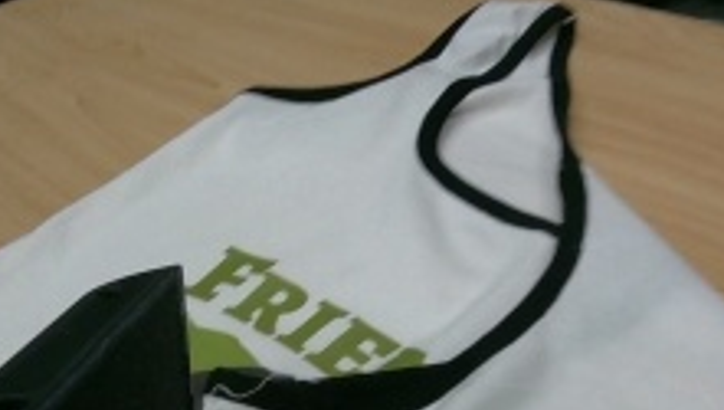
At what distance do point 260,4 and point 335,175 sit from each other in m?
0.211

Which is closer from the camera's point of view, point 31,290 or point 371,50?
point 31,290

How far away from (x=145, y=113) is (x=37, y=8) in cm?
19.5

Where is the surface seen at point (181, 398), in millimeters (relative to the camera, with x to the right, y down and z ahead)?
(-25, 27, 98)

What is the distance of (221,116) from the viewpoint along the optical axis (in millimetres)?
337

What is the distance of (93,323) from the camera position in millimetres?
82

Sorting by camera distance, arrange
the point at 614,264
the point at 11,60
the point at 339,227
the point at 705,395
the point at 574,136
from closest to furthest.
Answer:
the point at 705,395 → the point at 614,264 → the point at 339,227 → the point at 574,136 → the point at 11,60

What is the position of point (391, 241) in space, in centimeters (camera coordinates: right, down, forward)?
(1.1, 1.3, 26.2)

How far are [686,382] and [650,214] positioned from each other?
92mm

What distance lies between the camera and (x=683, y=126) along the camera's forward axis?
1.009 ft

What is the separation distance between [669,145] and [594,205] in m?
0.069

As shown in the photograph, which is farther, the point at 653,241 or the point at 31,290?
the point at 31,290

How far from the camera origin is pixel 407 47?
39.7 centimetres

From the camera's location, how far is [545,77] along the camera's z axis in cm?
33.9

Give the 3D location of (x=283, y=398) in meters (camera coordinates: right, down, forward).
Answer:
(-0.021, 0.052, 0.188)

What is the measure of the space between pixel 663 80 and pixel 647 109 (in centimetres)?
3.0

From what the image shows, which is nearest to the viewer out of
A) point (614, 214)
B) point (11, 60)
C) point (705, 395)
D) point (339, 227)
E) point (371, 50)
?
point (705, 395)

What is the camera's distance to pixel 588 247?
233 mm

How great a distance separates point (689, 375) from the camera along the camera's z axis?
18.5 centimetres

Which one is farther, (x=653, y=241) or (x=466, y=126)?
(x=466, y=126)

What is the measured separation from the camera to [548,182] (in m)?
0.280

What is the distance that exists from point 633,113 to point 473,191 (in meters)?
0.097

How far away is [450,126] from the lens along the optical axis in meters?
0.316
